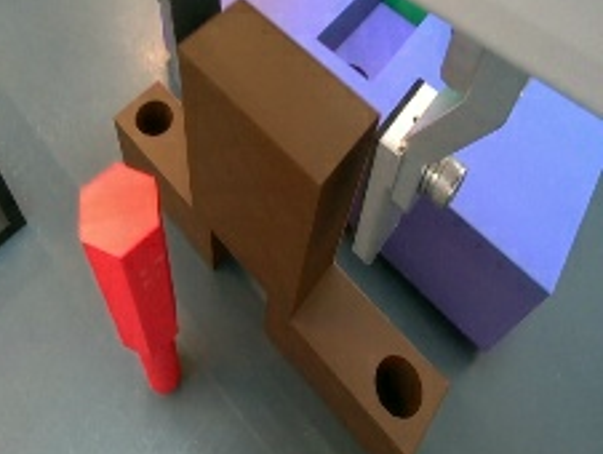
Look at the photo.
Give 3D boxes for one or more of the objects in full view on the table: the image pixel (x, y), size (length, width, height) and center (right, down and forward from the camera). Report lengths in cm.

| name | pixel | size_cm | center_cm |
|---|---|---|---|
| red hexagonal peg | [121, 233] | [2.0, 2.0, 10.0] | [-5.5, 2.4, 14.4] |

